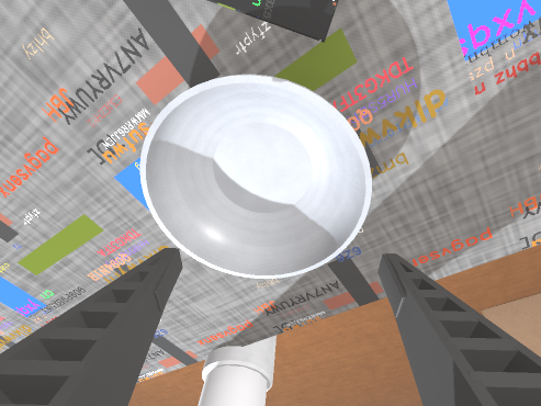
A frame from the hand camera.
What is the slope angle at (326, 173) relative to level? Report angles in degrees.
33
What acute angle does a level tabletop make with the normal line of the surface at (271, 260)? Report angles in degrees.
22
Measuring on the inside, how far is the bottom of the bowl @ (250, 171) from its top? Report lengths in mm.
39
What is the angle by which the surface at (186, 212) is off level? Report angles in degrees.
53
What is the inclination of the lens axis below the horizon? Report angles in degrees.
57
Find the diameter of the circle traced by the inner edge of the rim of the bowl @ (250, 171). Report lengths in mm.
138
